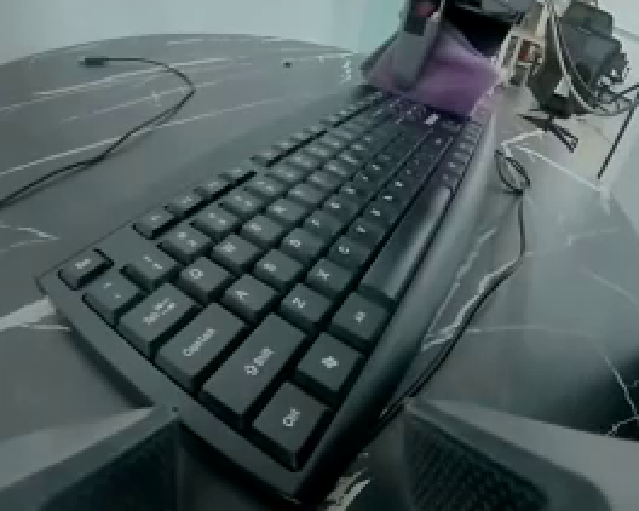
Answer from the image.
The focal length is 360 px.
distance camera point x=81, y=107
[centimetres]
Somewhere near 29 cm.

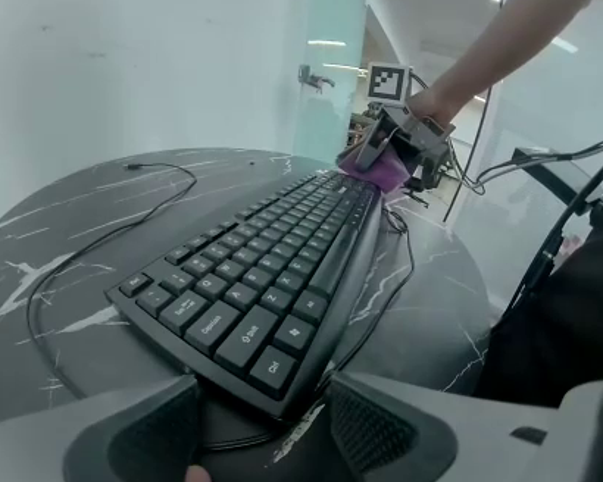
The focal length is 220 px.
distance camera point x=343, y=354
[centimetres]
Somewhere near 13 cm.

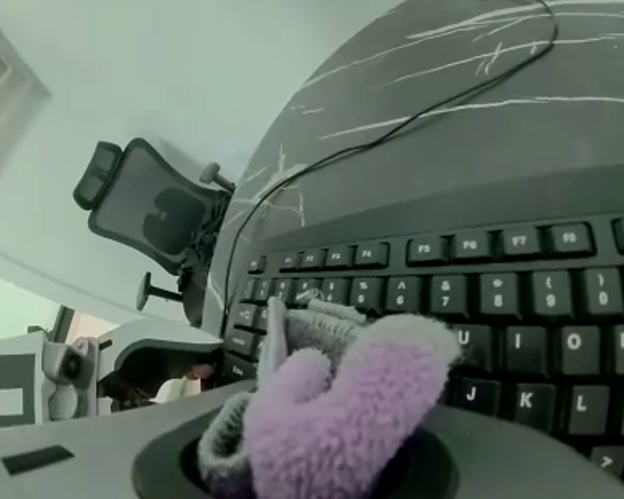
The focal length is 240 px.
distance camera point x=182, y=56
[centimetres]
Somewhere near 61 cm.

